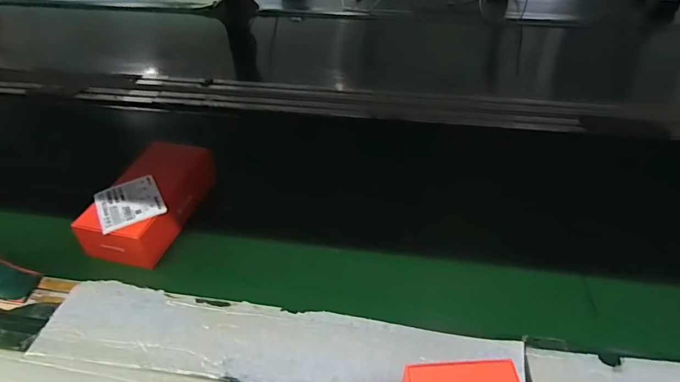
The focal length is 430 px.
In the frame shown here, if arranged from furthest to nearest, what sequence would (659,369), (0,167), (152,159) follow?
1. (0,167)
2. (152,159)
3. (659,369)

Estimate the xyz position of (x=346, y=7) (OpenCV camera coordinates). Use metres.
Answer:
(0.019, -0.547, 1.292)

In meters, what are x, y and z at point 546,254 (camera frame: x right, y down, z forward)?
(0.392, 0.120, 0.821)

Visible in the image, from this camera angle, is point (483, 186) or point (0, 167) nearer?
point (483, 186)

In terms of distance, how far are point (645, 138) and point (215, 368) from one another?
73.5 cm

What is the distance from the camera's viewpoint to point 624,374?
1.356 ft

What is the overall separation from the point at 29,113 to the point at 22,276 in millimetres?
845

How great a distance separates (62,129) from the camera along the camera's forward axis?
1.290 m

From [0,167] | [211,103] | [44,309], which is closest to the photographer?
[44,309]

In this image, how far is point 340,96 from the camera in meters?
0.882

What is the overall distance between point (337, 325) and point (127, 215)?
282mm

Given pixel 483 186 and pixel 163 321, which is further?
pixel 483 186

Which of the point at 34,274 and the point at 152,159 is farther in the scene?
the point at 152,159

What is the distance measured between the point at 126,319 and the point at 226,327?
10.8 cm

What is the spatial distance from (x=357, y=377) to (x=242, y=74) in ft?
3.737

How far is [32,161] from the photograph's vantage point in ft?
3.877

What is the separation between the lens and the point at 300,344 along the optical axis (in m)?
0.436

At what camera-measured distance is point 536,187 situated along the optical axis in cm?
84.0

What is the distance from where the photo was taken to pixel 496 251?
0.866m

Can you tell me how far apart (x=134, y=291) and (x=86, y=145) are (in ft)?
3.714

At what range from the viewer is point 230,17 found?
1.245 metres

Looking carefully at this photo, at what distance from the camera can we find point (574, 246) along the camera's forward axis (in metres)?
0.796

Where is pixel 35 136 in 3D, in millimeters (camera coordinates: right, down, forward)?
(-835, -150, 1189)
